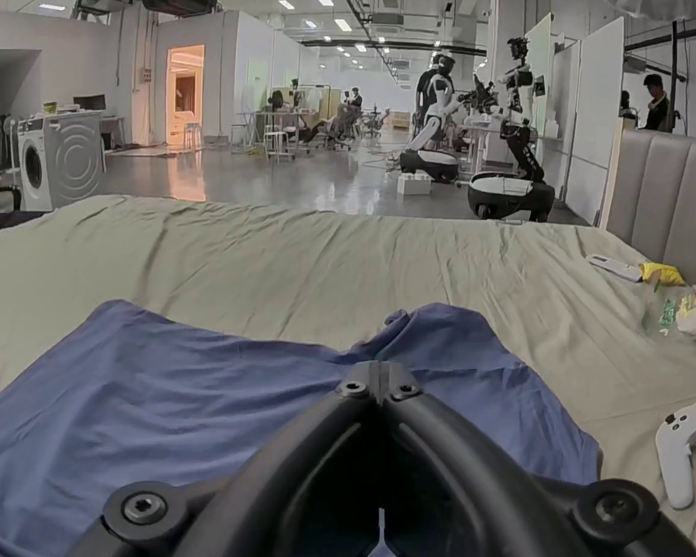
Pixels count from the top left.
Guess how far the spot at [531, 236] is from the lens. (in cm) 87.8 cm
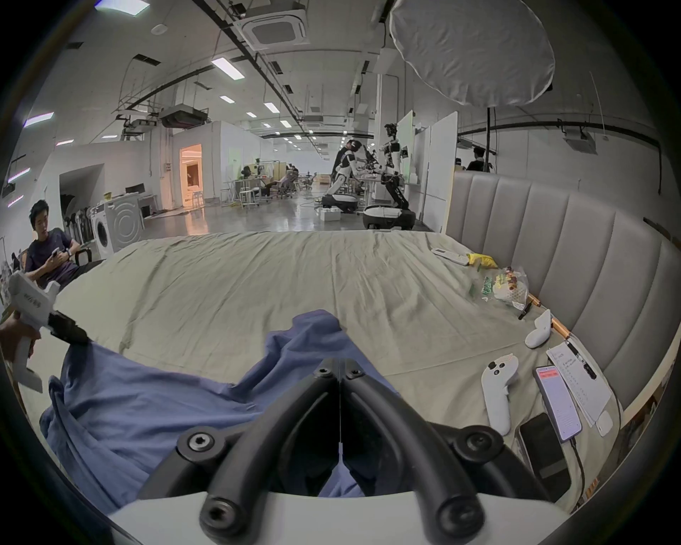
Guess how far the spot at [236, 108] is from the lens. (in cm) 492.2 cm
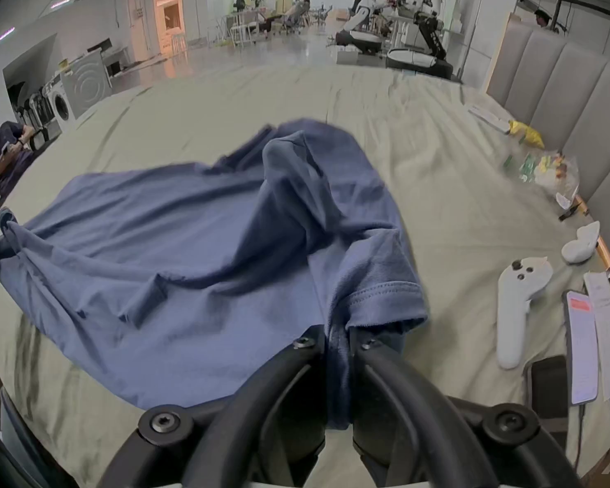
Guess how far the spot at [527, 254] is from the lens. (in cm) 22.1 cm
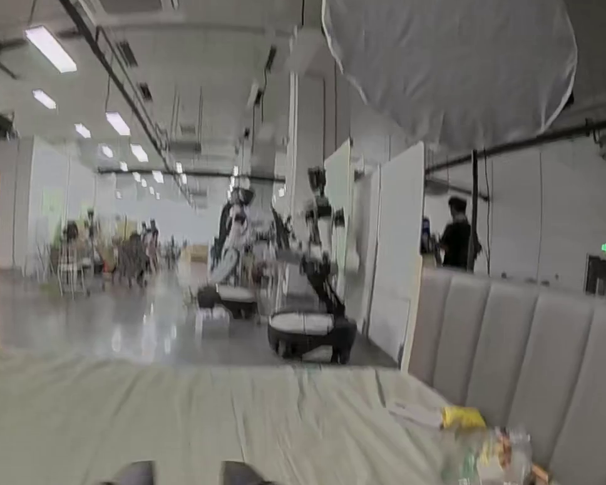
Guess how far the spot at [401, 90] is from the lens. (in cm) 120.2 cm
